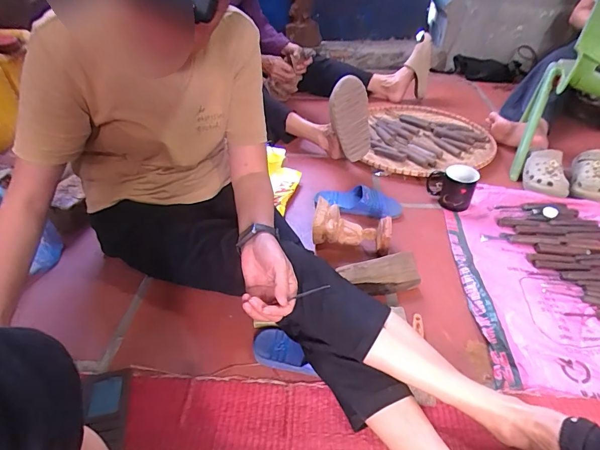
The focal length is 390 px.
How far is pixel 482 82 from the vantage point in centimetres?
168.3

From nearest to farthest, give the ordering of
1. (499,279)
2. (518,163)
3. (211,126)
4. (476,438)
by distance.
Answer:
(476,438), (211,126), (499,279), (518,163)

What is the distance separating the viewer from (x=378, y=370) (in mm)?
574

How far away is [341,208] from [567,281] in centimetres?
50.8

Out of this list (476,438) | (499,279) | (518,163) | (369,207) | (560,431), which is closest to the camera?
(560,431)

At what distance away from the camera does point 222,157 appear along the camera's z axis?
835mm

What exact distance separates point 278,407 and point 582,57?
1034 millimetres

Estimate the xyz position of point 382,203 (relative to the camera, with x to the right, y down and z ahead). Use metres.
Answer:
(0.206, -0.053, 0.974)

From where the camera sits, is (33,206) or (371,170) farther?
(371,170)

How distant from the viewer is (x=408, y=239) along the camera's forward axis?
35.66 inches

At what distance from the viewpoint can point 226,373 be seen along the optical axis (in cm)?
65.8

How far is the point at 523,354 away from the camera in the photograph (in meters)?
0.676

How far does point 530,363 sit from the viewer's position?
0.666 metres

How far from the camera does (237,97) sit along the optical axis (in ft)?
2.427

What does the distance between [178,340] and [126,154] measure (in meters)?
0.345

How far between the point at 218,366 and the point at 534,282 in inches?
25.87

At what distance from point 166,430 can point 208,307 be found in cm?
23.2

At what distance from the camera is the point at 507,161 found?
49.36 inches

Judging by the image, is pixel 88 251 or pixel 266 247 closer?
pixel 266 247

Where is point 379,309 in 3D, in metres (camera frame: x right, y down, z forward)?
(0.119, 0.127, 0.587)

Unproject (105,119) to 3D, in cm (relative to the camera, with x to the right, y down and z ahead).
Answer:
(-30.2, -16.3, 60.8)

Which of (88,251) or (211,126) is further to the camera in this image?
(88,251)

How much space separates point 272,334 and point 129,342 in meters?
0.257
